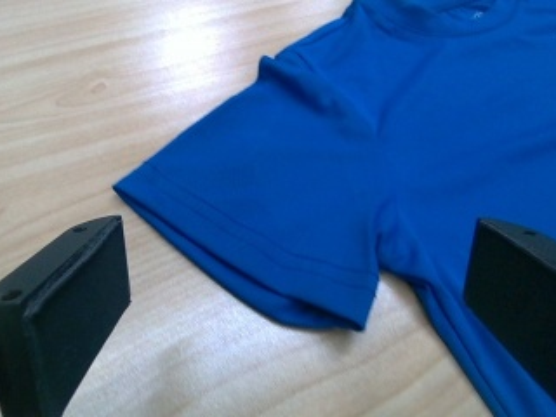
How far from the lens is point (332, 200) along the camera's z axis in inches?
6.90

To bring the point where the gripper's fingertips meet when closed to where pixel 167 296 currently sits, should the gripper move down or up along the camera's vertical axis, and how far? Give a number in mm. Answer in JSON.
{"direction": "down", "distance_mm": 27}

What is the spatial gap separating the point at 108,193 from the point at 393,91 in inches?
6.47

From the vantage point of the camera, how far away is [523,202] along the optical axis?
18.5cm

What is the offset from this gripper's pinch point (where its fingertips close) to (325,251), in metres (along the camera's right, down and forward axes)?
(0.015, 0.010, 0.046)

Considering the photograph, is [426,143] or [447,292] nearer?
[447,292]

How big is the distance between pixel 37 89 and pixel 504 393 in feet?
0.848

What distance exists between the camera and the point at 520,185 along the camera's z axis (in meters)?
0.191

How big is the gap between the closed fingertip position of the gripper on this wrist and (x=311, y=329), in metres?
0.049

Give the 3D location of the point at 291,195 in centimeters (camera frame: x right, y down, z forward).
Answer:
(0.6, -0.6, 17.6)

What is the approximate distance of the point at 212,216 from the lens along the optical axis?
0.166 metres

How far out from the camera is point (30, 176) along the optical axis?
17.0 centimetres

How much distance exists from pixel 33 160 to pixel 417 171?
18.6 centimetres

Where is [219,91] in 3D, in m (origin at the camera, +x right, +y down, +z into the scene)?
(-0.033, -0.066, 0.212)

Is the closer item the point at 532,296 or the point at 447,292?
the point at 532,296

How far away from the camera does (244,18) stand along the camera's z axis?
9.94 inches

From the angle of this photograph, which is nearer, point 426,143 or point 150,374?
point 150,374

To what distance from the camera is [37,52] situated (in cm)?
21.8

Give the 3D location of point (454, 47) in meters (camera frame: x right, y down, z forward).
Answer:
(0.114, -0.105, 0.248)

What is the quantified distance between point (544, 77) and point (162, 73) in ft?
0.772

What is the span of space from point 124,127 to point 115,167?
0.026 metres

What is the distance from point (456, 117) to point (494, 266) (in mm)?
152

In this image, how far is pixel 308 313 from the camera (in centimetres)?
14.5

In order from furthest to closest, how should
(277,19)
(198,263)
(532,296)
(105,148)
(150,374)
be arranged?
(277,19) > (105,148) > (198,263) > (150,374) > (532,296)

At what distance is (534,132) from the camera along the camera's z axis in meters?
0.211

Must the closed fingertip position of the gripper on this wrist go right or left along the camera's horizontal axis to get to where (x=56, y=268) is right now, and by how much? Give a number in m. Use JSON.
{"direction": "left", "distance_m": 0.045}

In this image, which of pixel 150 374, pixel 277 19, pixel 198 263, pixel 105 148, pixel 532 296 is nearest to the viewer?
pixel 532 296
